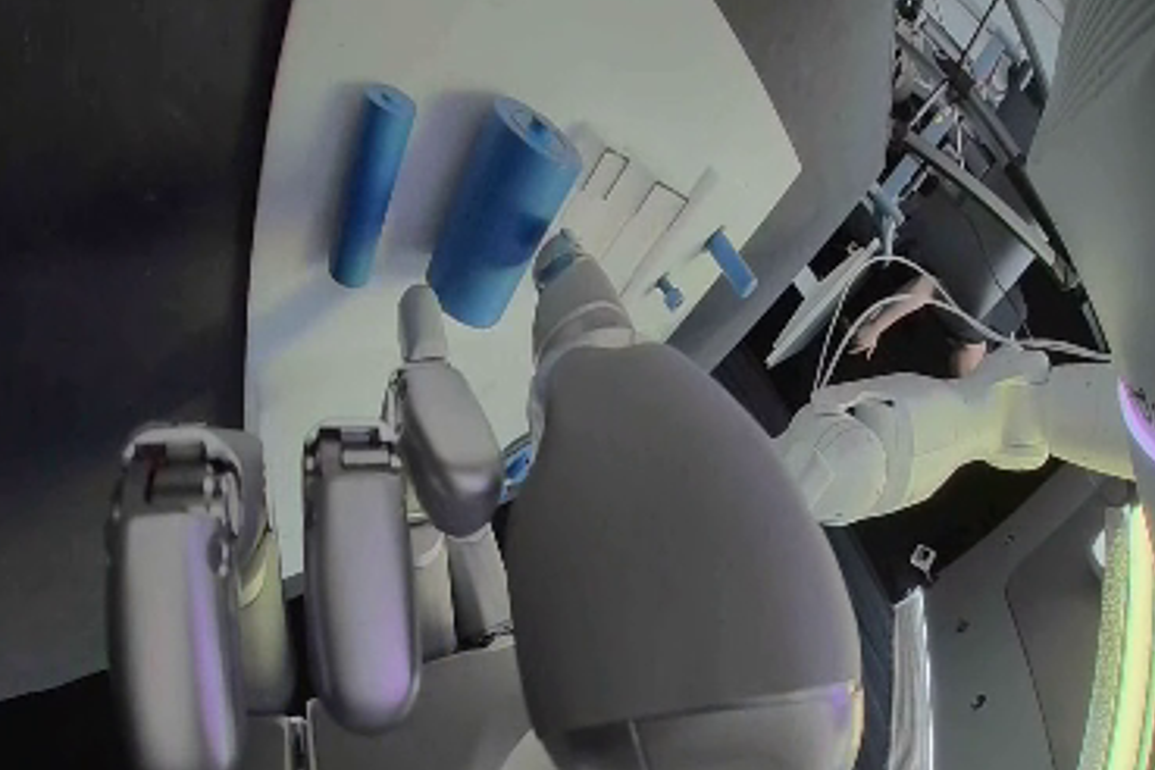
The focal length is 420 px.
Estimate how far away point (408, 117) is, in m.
0.096
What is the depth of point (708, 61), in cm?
15.9
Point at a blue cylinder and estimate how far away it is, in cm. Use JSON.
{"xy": [518, 173], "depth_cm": 11.5}
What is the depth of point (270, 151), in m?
0.093
